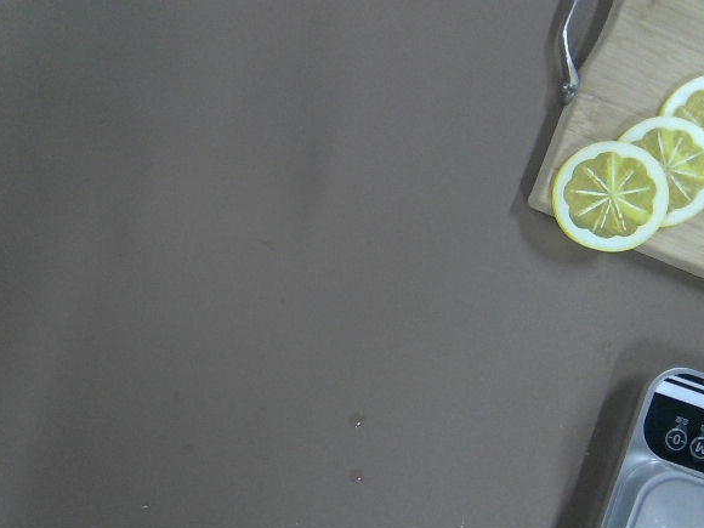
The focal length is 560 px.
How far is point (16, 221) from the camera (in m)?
0.318
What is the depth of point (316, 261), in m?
0.321
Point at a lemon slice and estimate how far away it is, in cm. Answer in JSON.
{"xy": [609, 188], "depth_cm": 29.9}
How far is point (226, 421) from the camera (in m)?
0.321
